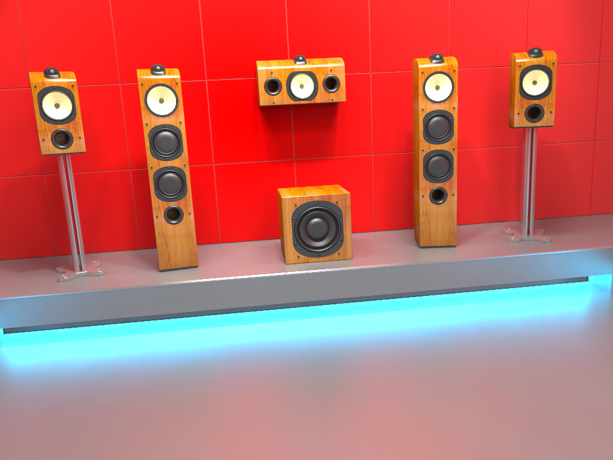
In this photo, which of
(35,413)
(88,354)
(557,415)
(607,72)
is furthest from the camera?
(607,72)

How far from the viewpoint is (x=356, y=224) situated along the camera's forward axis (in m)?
3.45

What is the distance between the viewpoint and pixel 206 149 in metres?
3.24

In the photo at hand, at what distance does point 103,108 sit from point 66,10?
560 mm

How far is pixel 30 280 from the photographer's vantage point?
2.76m

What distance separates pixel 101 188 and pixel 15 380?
52.4 inches

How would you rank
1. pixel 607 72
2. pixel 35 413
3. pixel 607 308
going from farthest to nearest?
1. pixel 607 72
2. pixel 607 308
3. pixel 35 413

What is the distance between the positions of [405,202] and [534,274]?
3.13 ft

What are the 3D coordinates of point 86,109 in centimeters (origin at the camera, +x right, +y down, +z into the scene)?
(-129, -70, 311)

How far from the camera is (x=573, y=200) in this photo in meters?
3.59

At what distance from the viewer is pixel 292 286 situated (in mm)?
2652

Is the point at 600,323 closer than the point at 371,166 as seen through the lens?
Yes

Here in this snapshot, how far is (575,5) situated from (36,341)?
3657 mm

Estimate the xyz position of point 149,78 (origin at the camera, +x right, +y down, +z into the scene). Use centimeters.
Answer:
(-77, -74, 259)

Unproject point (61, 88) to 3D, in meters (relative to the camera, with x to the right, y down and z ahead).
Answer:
(-1.19, -0.68, 2.57)

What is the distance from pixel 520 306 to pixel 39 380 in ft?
7.48

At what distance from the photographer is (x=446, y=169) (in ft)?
9.46

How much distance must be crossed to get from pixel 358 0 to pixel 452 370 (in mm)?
2213

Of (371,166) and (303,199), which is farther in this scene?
(371,166)

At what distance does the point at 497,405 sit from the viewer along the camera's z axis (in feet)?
6.03

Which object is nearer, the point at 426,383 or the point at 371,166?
the point at 426,383

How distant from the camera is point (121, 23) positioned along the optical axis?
3037 mm

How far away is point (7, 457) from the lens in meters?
1.69
